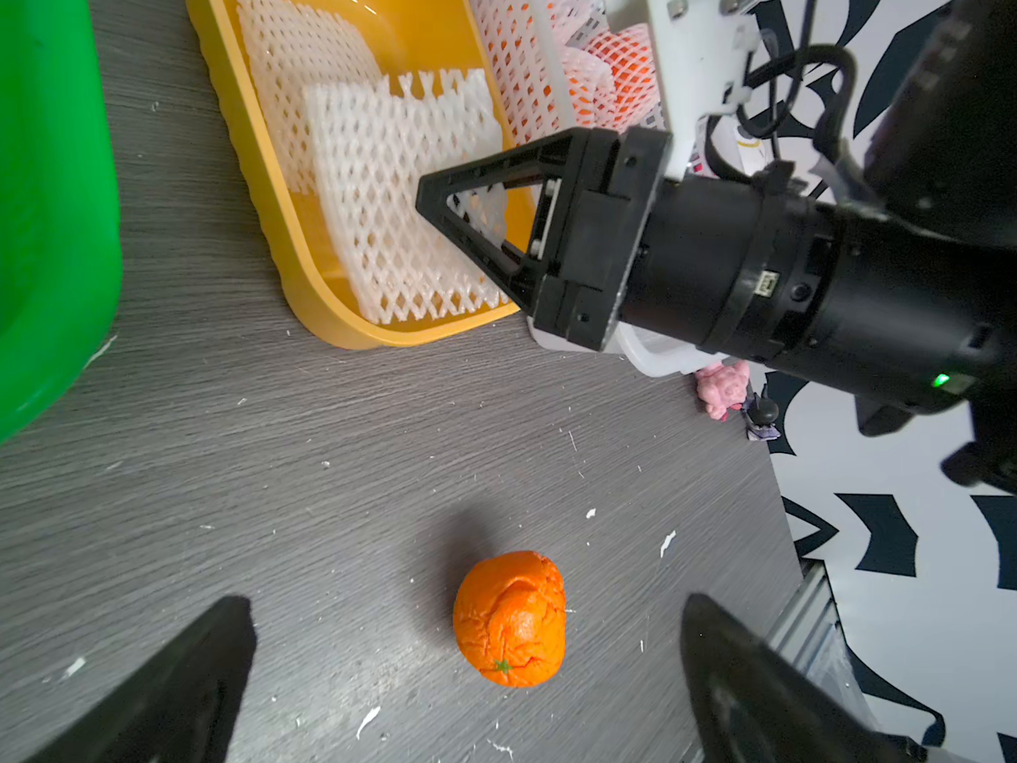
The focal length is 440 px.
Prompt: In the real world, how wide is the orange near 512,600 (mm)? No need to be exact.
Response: 61 mm.

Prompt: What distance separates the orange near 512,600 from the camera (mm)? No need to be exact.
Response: 232 mm.

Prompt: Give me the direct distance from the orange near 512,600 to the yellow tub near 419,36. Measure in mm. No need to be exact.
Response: 334 mm.

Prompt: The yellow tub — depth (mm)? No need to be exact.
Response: 297 mm.

